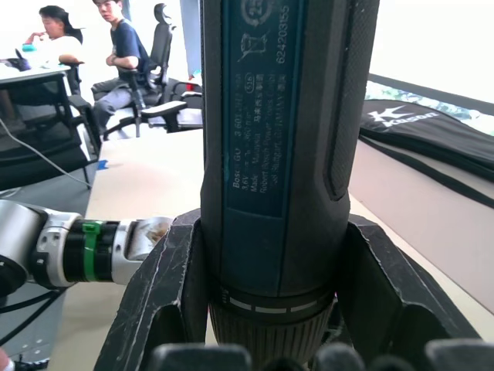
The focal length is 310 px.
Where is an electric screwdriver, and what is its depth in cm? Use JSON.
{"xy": [285, 75], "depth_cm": 5.7}
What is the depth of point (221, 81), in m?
0.06
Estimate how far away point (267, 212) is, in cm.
6.5
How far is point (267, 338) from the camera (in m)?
0.08
